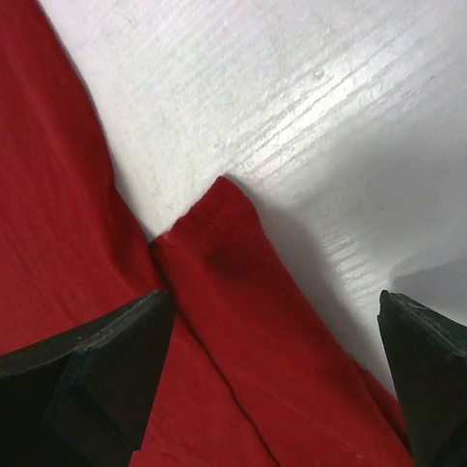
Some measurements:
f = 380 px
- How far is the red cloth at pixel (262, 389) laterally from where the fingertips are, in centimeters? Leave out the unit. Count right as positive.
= -0.4
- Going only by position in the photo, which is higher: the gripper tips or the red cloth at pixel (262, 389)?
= the gripper tips
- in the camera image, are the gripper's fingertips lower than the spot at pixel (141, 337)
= no
